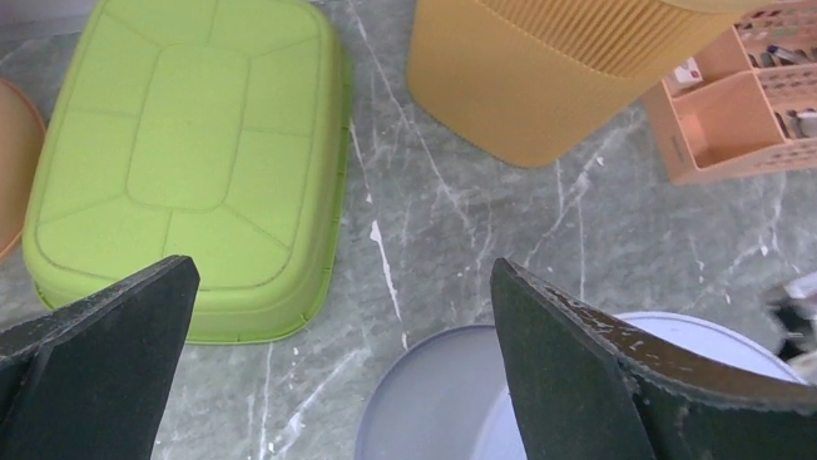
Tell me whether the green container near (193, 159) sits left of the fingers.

Yes.

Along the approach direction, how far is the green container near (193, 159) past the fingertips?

Approximately 9.4 inches.

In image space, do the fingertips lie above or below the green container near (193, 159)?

Below.

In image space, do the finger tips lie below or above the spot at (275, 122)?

Below.

